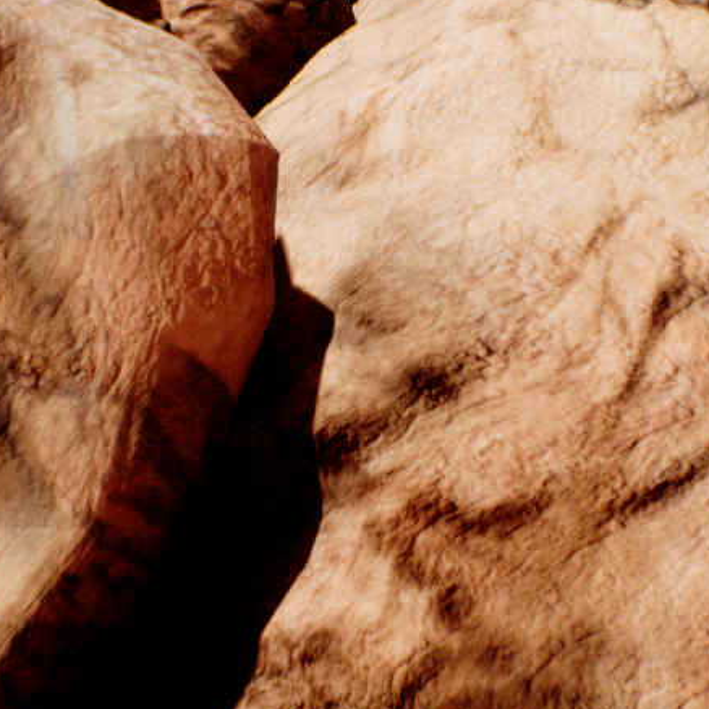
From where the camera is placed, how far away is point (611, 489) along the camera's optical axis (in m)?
3.58

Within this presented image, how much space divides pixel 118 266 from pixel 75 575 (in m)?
1.90

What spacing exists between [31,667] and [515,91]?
6.23m

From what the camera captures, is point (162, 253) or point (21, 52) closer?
point (162, 253)

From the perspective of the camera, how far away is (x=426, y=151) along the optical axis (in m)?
4.92

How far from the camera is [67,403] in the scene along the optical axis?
10.5ft

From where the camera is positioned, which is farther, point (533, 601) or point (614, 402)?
point (614, 402)

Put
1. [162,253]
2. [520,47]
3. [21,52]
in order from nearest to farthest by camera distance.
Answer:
[162,253] < [21,52] < [520,47]

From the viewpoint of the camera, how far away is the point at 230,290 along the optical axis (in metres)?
3.39

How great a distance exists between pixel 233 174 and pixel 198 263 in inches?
26.6

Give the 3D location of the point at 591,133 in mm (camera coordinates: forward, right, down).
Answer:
(5361, 2413, -2257)

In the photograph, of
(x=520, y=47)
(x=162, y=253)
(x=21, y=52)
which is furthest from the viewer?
(x=520, y=47)

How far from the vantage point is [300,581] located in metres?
3.80

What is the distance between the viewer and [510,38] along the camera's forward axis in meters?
5.87

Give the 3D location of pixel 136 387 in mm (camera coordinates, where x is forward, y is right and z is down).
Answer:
(3218, -1372, 208)

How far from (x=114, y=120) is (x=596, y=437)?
152 inches

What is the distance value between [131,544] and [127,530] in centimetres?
12

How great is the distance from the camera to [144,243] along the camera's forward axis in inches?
127

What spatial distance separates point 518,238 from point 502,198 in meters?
0.45

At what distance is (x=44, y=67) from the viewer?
11.4 ft

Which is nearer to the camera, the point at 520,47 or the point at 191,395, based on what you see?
the point at 191,395

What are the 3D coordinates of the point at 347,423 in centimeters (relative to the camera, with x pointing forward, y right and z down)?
(378, -6, 50)

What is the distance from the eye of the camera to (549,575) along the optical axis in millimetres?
3466
